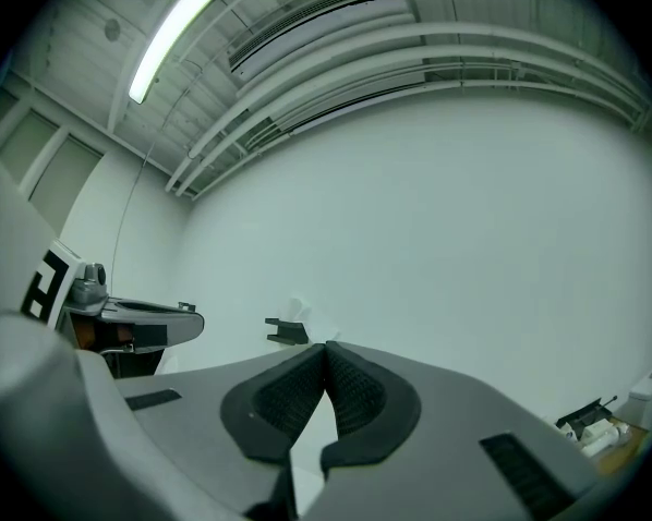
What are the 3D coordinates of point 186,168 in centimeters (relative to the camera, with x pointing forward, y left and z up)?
(159.9, 180.1, 119.6)

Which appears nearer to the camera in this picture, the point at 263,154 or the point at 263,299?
the point at 263,299

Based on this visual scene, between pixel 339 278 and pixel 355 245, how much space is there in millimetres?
155

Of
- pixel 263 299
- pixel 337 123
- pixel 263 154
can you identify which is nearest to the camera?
pixel 263 299

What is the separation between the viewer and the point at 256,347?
760 mm

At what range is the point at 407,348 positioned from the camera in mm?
487

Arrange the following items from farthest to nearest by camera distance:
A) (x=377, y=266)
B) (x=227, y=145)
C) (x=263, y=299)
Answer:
1. (x=227, y=145)
2. (x=263, y=299)
3. (x=377, y=266)

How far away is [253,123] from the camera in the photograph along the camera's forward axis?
3.500 ft

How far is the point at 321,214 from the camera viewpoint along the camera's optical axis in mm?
835

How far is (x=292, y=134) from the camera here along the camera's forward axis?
1.17m

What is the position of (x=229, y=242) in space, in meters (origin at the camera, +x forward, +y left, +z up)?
(1.176, 0.749, 0.140)

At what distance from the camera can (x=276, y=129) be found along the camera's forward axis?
3.995 ft

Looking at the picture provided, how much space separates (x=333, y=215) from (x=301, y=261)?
27.4 centimetres

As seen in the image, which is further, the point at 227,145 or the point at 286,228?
the point at 227,145

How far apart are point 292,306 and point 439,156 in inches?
38.80

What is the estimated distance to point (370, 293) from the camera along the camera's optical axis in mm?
604

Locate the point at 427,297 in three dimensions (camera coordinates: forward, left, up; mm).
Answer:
(509, -350, -126)

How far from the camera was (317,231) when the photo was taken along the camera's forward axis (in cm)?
80.7

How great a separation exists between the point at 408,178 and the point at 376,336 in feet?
2.29

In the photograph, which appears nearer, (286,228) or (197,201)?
(286,228)

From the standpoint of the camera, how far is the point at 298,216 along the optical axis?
2.972 feet

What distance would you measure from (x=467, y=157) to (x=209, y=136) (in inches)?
76.22

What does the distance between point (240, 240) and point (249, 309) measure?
1.707ft
